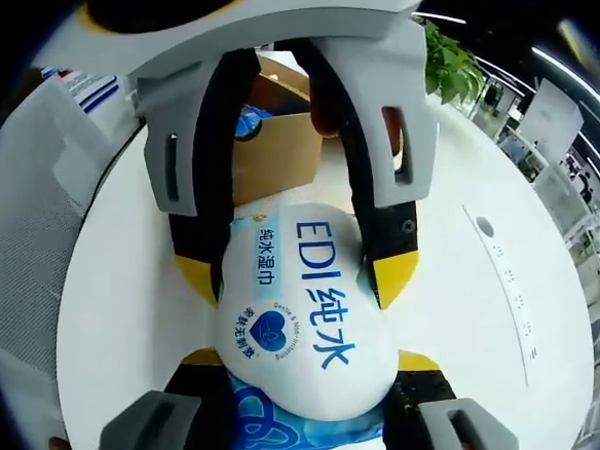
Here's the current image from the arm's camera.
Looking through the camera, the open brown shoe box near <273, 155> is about 20 cm away.
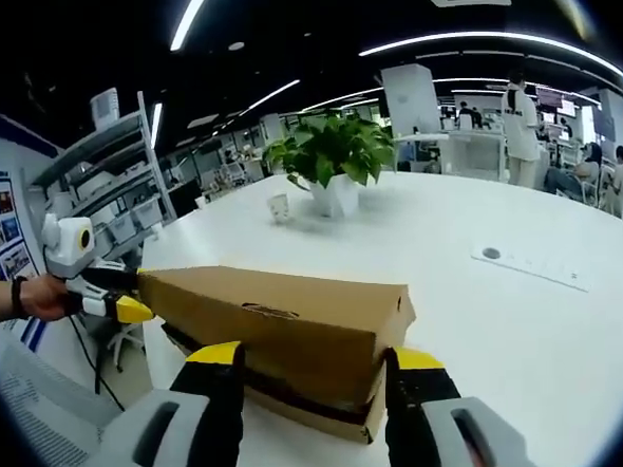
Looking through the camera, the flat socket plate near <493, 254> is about 34 cm away.
